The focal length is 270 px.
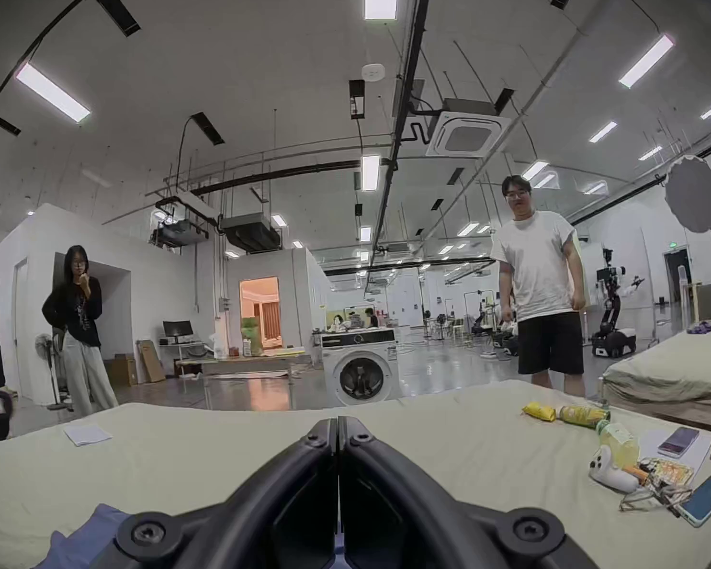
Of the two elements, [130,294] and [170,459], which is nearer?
[170,459]

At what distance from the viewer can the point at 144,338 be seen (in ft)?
14.83

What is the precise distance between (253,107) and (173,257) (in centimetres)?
408.3

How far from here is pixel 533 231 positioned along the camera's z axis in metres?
1.49

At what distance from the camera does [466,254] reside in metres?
9.00

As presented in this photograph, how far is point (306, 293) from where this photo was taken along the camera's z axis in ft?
23.12

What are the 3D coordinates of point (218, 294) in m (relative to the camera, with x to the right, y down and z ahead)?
(-3.568, 0.220, 6.516)

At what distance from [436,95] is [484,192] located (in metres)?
3.37

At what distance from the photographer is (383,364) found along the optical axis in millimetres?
2074

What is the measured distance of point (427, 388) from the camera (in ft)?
11.05

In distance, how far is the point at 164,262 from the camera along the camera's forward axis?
217.57 inches

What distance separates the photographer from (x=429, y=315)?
27.142 feet

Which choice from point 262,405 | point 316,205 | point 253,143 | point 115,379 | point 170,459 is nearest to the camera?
point 170,459

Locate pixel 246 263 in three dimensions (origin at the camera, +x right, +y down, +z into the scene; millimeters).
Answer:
(-3024, -623, 7196)

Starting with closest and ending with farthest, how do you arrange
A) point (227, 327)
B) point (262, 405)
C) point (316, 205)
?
point (262, 405) < point (227, 327) < point (316, 205)

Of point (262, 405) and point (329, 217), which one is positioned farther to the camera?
point (329, 217)

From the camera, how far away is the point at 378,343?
2.09 m

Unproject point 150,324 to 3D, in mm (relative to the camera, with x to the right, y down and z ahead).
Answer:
(-4444, 811, 4745)

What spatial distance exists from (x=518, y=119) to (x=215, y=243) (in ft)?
24.65

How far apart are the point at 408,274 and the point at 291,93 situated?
6.19 m

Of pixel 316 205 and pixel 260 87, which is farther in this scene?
pixel 316 205

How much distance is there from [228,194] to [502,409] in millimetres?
7884

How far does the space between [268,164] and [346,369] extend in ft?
20.24
